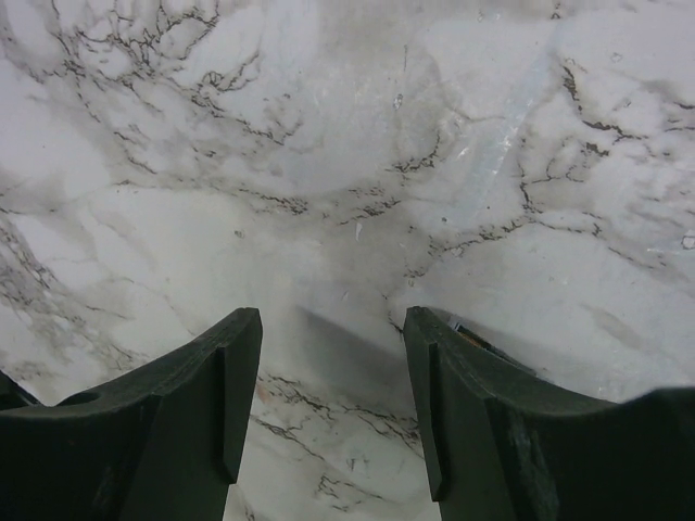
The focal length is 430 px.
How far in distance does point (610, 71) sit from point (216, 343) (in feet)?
0.438

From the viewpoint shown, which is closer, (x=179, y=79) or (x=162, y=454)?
(x=162, y=454)

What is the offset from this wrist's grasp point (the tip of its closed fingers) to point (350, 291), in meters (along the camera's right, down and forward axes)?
(0.006, -0.009, 0.012)

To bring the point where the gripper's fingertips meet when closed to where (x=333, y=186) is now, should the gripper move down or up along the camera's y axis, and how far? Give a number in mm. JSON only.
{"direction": "up", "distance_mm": 48}

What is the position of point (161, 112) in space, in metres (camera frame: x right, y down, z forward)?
(-0.081, -0.064, 0.181)

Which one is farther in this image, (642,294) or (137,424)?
(642,294)

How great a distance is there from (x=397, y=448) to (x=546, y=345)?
0.068 m

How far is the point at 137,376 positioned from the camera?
0.289ft

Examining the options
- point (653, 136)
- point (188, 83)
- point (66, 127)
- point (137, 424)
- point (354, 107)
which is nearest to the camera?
point (137, 424)

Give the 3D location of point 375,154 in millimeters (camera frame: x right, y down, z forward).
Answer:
(9, -38, 150)

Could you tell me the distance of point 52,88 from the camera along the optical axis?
202mm

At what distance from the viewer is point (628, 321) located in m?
0.129

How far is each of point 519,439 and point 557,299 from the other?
94 mm

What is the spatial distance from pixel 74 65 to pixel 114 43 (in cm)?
2.7

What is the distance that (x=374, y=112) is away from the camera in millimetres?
148

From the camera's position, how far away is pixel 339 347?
16.6cm

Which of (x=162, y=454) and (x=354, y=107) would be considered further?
(x=354, y=107)

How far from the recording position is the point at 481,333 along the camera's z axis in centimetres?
14.5

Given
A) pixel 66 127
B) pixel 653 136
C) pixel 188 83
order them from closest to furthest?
1. pixel 653 136
2. pixel 188 83
3. pixel 66 127

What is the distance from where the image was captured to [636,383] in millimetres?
130

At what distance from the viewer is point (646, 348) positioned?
12.8 centimetres

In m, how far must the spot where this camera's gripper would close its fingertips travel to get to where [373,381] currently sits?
0.033

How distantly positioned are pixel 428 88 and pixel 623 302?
0.299 ft

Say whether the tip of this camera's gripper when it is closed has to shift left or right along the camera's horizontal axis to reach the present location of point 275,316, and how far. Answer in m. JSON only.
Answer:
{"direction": "left", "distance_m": 0.025}

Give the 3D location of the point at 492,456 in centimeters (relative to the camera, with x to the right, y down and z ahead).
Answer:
(2.1, 2.9, 6.3)

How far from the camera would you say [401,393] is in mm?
159

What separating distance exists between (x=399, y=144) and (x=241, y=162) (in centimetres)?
6.5
